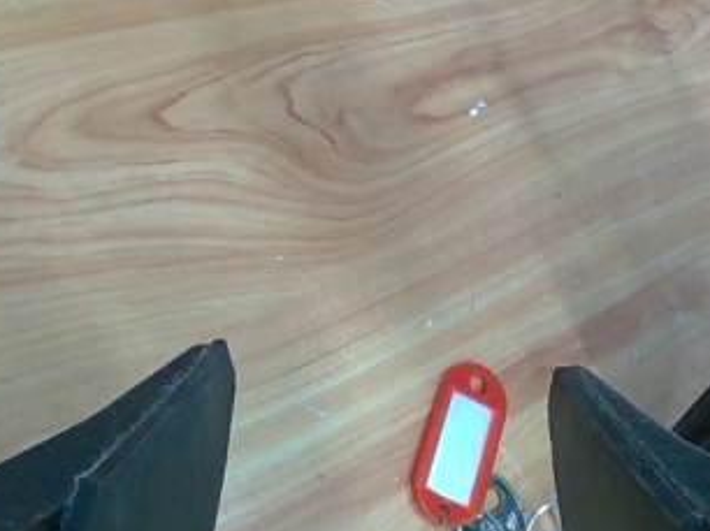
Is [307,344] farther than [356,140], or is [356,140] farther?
[356,140]

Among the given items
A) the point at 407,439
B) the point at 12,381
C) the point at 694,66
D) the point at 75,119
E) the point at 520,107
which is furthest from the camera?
the point at 694,66

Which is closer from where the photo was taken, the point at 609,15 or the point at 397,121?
the point at 397,121

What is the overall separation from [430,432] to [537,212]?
0.297 ft

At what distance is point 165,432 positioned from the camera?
0.109 m

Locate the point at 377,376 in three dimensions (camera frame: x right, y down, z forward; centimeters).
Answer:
(0.6, 3.1, 25.0)

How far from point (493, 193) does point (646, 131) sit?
8.9 centimetres

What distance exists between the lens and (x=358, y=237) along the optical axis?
261mm

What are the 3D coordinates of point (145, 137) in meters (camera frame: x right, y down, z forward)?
(-0.054, -0.033, 0.237)

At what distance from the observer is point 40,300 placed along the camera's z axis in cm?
21.1

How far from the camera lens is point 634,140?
1.114 feet

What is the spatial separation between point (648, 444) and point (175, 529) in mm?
59

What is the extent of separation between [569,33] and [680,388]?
137mm

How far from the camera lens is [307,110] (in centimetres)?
26.6

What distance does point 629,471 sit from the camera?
0.097m

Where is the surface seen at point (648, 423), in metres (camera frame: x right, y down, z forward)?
(0.036, 0.019, 0.111)

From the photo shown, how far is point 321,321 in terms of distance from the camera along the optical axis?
0.247 m

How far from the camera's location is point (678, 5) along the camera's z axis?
38.2 centimetres

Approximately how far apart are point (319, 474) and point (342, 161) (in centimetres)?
9.1

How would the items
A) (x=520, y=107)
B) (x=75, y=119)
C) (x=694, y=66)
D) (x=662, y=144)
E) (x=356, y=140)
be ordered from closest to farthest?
(x=75, y=119), (x=356, y=140), (x=520, y=107), (x=662, y=144), (x=694, y=66)

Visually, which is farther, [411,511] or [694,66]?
[694,66]

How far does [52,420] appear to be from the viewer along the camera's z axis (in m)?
0.204

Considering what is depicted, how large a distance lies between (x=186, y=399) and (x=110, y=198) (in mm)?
119
